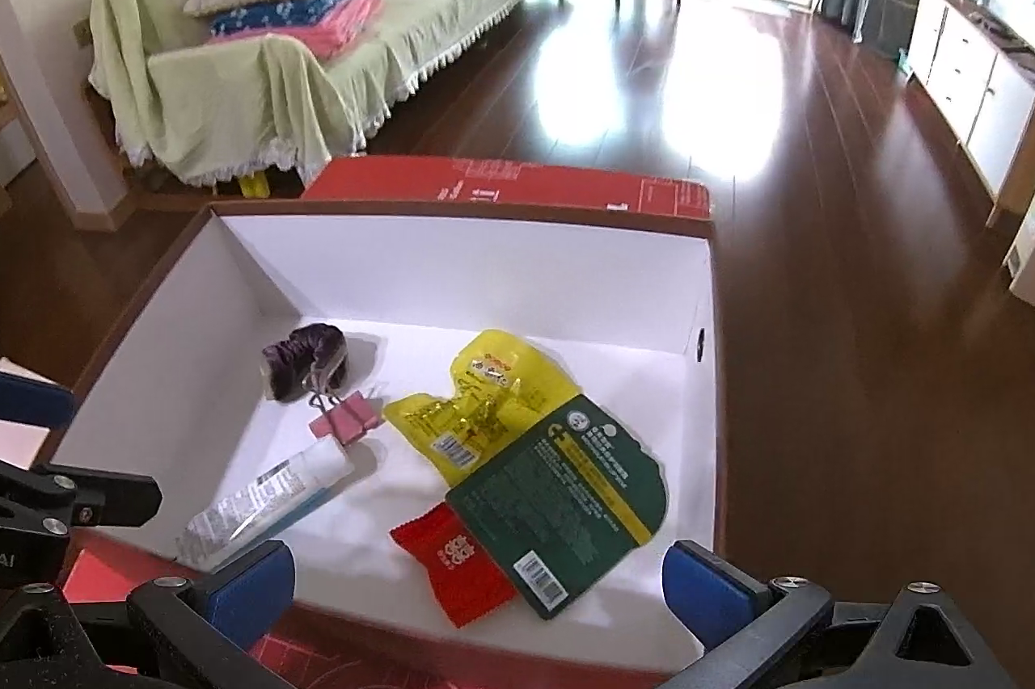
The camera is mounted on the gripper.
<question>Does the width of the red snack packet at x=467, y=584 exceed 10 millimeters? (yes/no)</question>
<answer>Yes.</answer>
